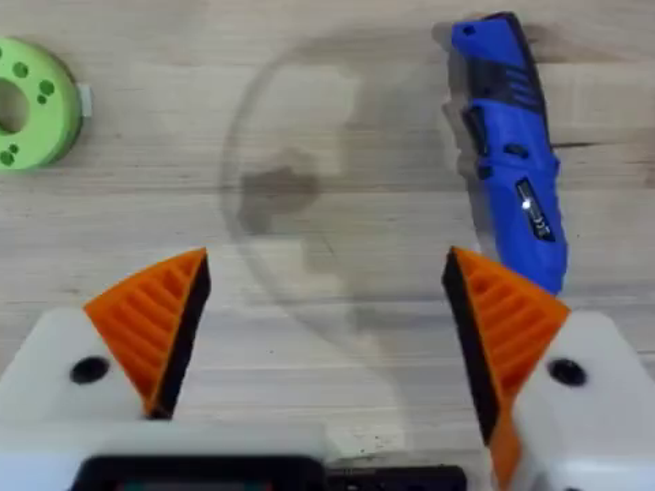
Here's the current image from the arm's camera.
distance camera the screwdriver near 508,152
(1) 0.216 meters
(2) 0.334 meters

2

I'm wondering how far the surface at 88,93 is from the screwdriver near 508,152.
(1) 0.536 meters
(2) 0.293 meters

2

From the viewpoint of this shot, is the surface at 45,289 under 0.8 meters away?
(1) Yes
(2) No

1

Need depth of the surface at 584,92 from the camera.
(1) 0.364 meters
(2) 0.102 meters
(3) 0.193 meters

1

